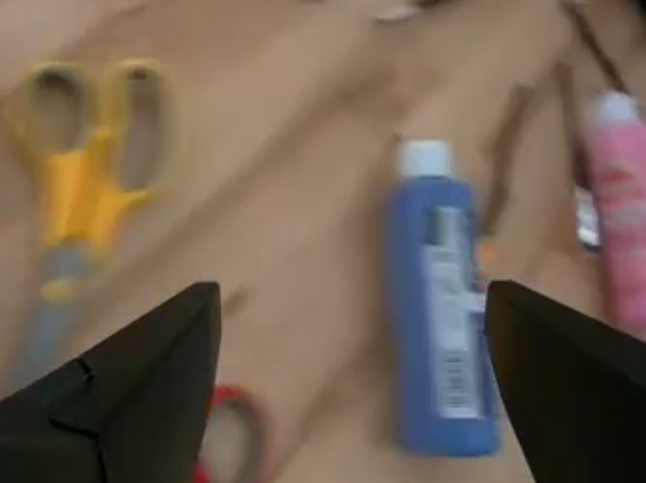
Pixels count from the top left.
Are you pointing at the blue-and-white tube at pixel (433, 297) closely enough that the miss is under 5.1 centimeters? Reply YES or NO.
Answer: NO
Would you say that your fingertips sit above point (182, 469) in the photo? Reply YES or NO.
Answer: YES.
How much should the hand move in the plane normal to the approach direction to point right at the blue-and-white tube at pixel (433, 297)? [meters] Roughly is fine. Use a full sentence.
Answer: The in-plane displacement from the gripper axis to the blue-and-white tube at pixel (433, 297) amounts to 0.05 meters to the right and 0.09 meters down.
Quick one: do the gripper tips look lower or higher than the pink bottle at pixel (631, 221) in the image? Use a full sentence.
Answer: The gripper tips are lower in the image.
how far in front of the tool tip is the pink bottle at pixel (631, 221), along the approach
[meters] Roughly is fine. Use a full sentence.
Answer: Ignoring sideways offset, the pink bottle at pixel (631, 221) is ahead of the fingertips along the approach axis by 0.28 meters.
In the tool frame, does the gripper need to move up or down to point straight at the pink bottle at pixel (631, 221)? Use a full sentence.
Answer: In the tool frame, pointing straight at the pink bottle at pixel (631, 221) requires the gripper to move down.
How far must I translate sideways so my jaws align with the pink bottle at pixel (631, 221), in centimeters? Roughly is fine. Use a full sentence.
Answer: Compared with the fingertips, the pink bottle at pixel (631, 221) sits off to the side by 21 centimeters to the right.
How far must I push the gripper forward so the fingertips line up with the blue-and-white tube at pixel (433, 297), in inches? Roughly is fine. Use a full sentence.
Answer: The remaining forward travel before the fingers are even with the blue-and-white tube at pixel (433, 297) is 7 inches.
